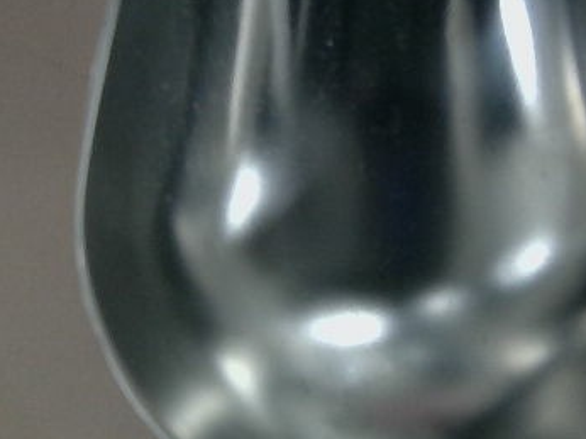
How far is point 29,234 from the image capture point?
1.124ft

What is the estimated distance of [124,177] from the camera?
154 millimetres

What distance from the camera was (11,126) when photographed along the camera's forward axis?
0.318m

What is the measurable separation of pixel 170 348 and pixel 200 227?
0.024 metres

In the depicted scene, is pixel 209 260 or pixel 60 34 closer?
pixel 209 260

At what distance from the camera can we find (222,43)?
0.515 feet

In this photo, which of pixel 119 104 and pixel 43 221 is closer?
pixel 119 104

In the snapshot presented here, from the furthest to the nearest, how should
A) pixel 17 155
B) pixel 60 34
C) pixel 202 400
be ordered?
pixel 17 155 → pixel 60 34 → pixel 202 400

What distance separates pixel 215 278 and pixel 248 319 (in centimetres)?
1.0

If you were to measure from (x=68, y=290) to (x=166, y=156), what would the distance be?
0.727 ft

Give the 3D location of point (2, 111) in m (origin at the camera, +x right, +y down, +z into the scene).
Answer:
(-0.115, -0.043, 0.315)

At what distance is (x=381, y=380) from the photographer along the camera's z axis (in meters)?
0.145

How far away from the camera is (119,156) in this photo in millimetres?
155

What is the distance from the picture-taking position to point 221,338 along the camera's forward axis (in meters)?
0.148

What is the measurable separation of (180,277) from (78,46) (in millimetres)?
184

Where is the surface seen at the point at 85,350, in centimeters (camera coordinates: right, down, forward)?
(-9.7, 6.1, 37.5)

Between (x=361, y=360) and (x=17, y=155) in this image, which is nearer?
(x=361, y=360)

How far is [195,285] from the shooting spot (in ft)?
0.498

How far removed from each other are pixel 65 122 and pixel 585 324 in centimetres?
23.0

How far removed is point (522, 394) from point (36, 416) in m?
0.303

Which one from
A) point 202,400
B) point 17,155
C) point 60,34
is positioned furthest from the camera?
point 17,155

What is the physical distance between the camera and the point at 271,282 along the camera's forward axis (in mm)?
153

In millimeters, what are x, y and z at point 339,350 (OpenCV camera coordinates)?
(9, 24, 148)
